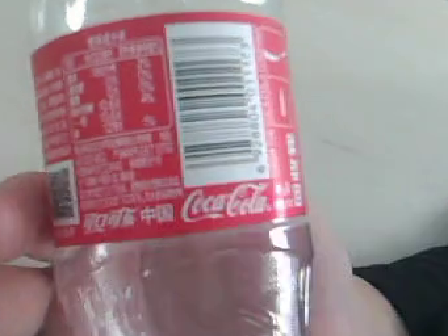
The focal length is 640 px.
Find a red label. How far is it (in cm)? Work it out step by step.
Location: (167, 110)
Opposite edges: (43, 140), (295, 109)
Apparent size = sqrt((295 - 43)**2 + (140 - 109)**2) = 254 px
Physical size ~ 5.2 cm
Distance from the camera = focal length * physical size / apparent size = 640 * 5.2 / 254 = 13.1 cm
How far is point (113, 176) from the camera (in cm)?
12.3
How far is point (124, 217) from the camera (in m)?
0.12
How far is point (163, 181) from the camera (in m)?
0.12
